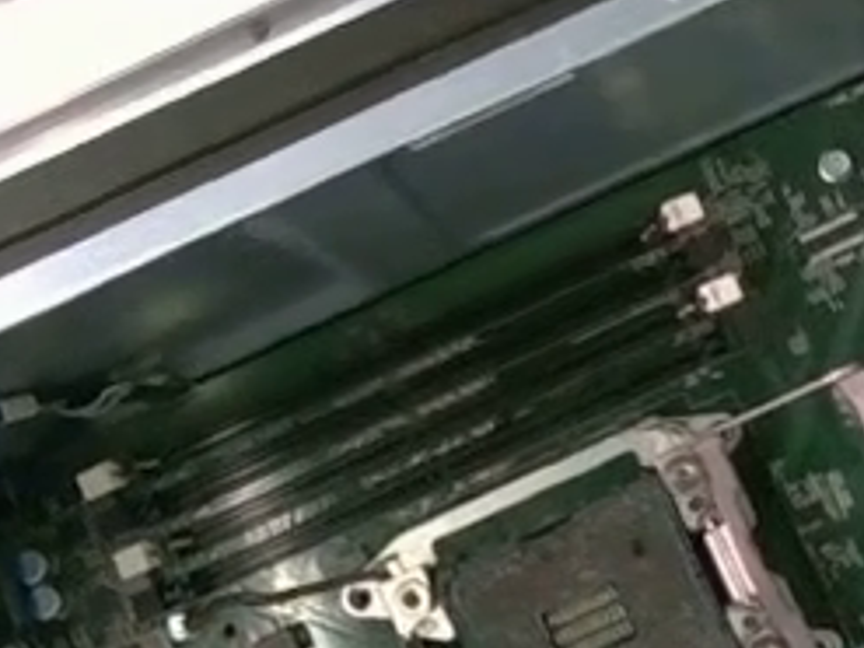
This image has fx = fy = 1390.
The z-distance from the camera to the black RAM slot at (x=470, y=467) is 32.9 centimetres.
